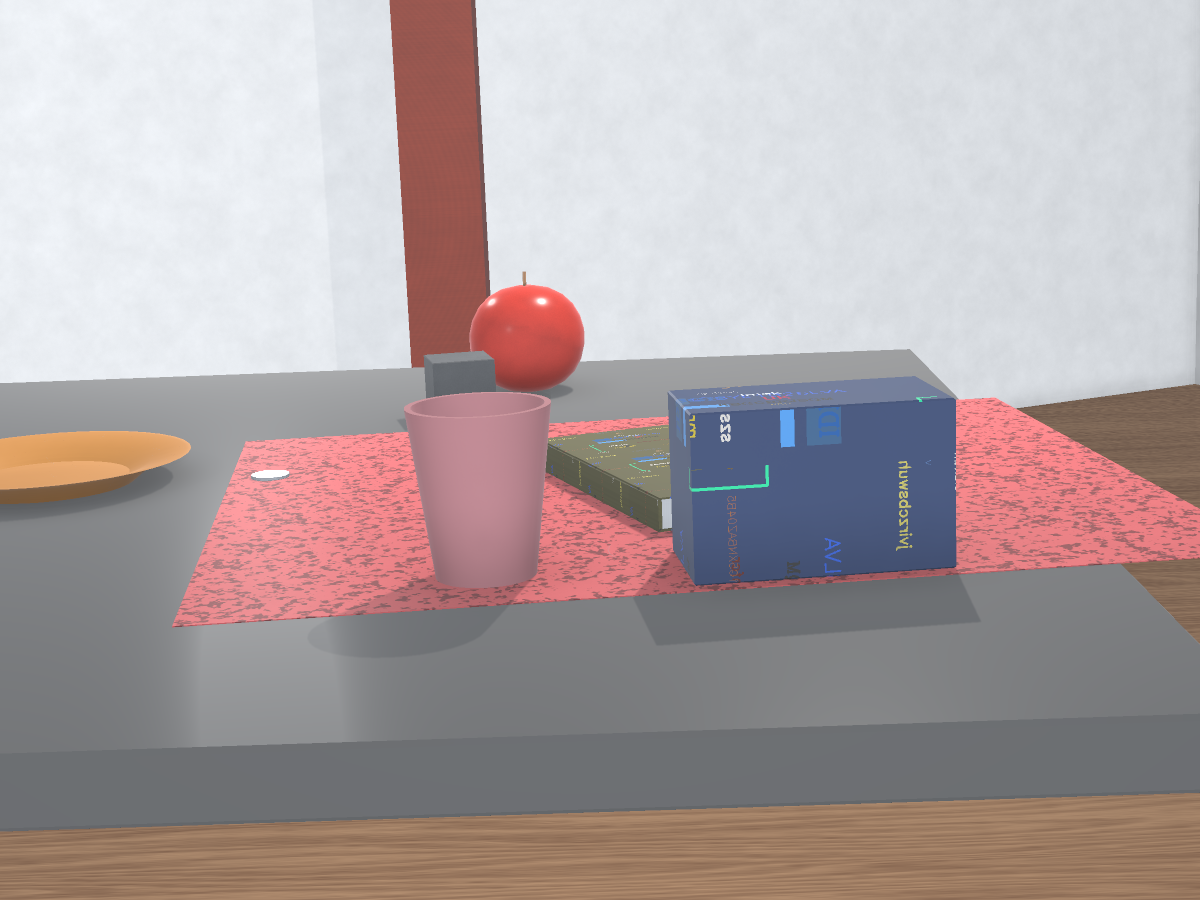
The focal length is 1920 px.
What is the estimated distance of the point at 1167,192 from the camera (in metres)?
4.660

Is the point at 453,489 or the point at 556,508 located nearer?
the point at 453,489

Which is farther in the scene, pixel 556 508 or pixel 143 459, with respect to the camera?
pixel 143 459

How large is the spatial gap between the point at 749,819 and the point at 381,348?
190.2cm

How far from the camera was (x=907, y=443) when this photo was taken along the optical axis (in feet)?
2.829

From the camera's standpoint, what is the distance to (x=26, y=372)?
357.6 cm

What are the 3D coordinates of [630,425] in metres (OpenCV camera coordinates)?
(0.020, -0.016, 1.252)

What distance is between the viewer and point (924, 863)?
6.686 feet

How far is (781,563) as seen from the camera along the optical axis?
0.866m

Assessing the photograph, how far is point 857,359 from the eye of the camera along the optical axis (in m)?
1.486

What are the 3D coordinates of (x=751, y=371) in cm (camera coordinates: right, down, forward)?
(11.4, -5.9, 144.9)

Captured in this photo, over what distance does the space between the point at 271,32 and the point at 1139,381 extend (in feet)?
7.555

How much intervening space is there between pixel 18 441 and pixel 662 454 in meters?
0.423

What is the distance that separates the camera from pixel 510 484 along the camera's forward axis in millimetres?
864

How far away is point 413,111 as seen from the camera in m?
3.072
